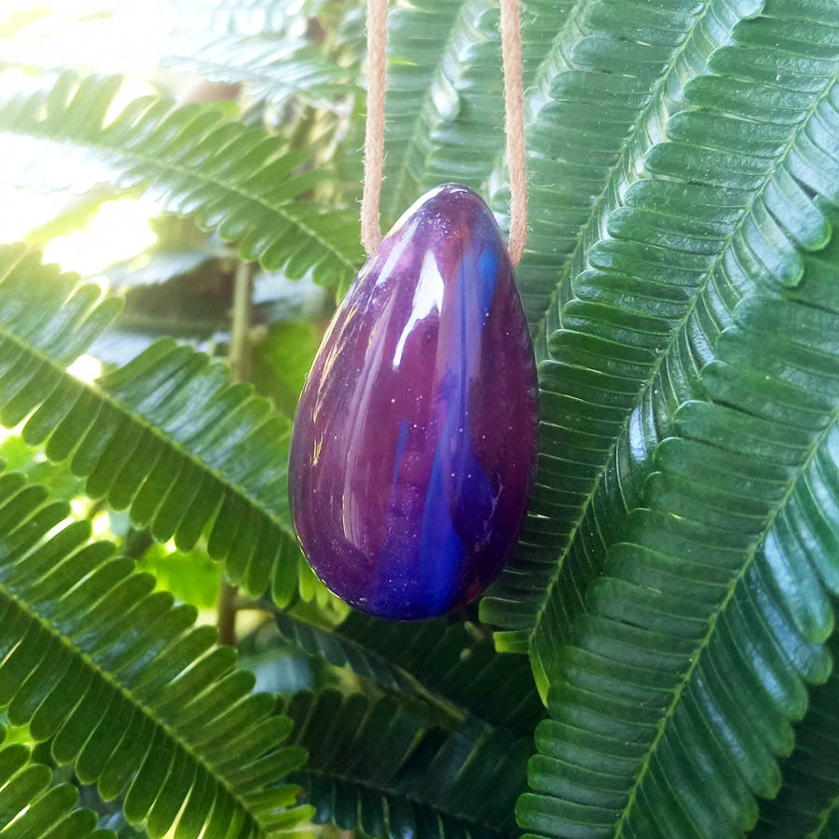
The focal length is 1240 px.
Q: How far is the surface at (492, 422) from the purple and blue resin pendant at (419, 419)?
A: 0.8 cm
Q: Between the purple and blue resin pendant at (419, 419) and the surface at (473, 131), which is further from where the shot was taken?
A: the surface at (473, 131)
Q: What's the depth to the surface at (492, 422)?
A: 12.7 cm
